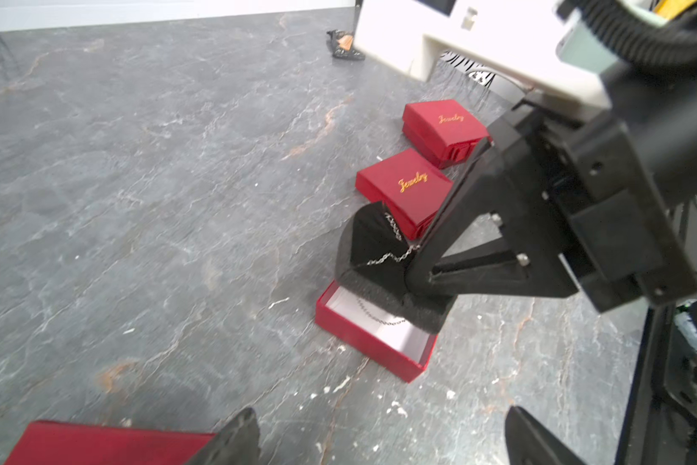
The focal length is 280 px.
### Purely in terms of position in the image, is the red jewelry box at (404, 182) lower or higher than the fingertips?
In the image, the red jewelry box at (404, 182) appears higher than the fingertips.

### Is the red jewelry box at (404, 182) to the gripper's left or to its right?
right

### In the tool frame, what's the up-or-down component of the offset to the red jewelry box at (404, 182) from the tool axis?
Go 1.9cm up.

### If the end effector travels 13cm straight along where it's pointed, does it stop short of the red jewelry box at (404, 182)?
yes

